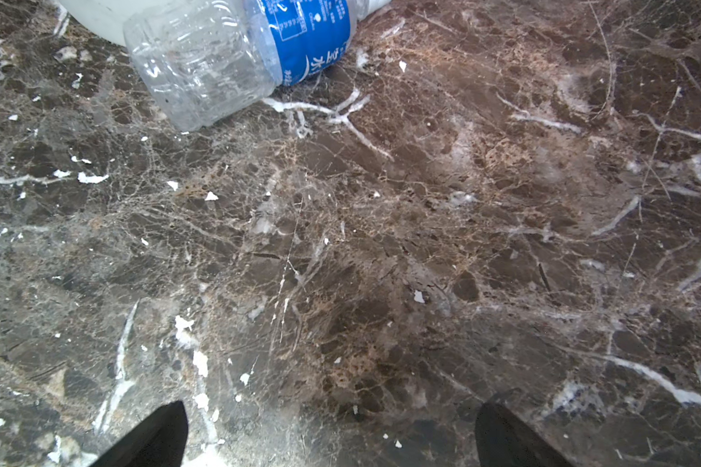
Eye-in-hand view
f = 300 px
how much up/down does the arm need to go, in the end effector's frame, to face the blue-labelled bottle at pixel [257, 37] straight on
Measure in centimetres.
11.0 cm up
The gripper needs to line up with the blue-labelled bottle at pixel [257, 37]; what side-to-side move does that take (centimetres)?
3.7 cm left
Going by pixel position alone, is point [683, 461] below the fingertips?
yes
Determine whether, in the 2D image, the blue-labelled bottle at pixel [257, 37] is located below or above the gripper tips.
above
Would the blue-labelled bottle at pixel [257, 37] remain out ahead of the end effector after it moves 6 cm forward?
yes
